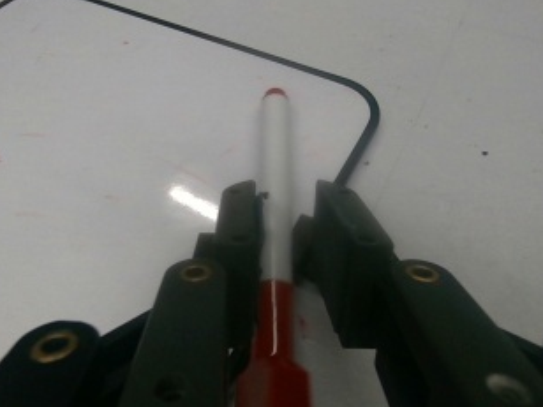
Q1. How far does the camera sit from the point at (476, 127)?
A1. 14.8 centimeters.

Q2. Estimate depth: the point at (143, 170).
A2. 13.6 centimeters.

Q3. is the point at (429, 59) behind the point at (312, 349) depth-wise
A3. Yes.

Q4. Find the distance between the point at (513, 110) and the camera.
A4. 15.3 centimeters.

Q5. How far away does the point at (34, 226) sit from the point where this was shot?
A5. 12.4 centimeters.

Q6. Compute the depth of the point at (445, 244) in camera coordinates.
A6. 12.2 centimeters.

